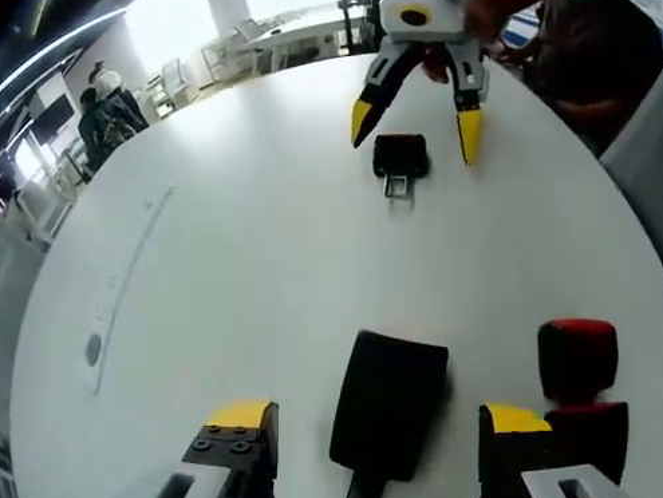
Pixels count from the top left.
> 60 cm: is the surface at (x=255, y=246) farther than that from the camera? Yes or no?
No.
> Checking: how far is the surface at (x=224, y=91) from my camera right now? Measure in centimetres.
Around 62.7 cm.
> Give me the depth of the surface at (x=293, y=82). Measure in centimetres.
Around 51.3 cm.
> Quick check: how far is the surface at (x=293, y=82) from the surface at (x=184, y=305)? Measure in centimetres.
Around 48.8 cm.
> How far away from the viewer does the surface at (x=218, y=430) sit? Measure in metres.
Around 0.077 m.
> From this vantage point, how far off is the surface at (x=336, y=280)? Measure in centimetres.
Around 20.1 cm.
